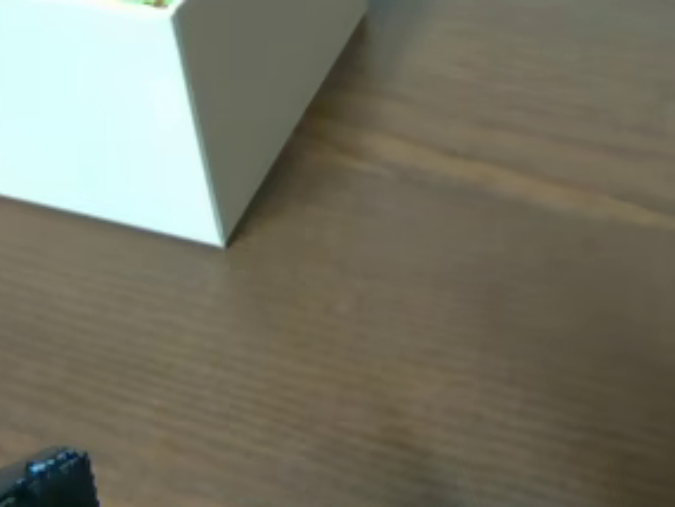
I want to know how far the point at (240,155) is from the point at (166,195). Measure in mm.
31 mm
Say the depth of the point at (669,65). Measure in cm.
38.1 cm
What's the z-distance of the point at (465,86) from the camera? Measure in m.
0.372 m
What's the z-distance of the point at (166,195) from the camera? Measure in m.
0.292 m
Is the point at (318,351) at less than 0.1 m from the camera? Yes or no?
No
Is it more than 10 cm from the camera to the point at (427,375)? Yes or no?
Yes
